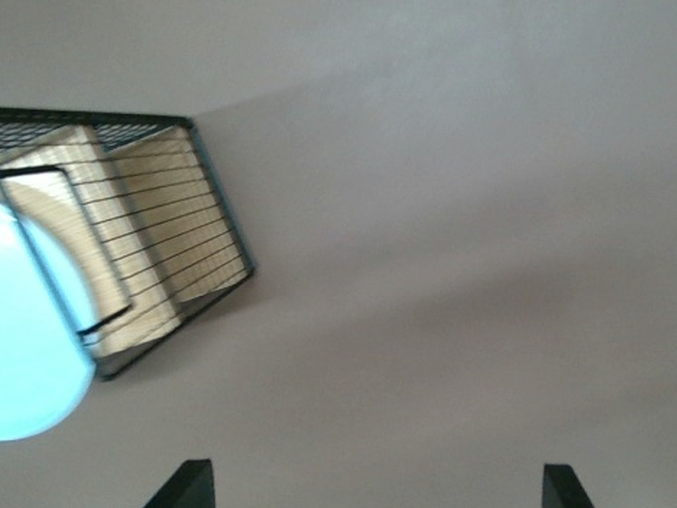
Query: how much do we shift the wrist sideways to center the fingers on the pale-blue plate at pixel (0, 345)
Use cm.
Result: It comes to 28.6 centimetres to the left.
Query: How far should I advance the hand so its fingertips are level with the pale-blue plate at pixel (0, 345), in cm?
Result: 23.2 centimetres from the fingertips.
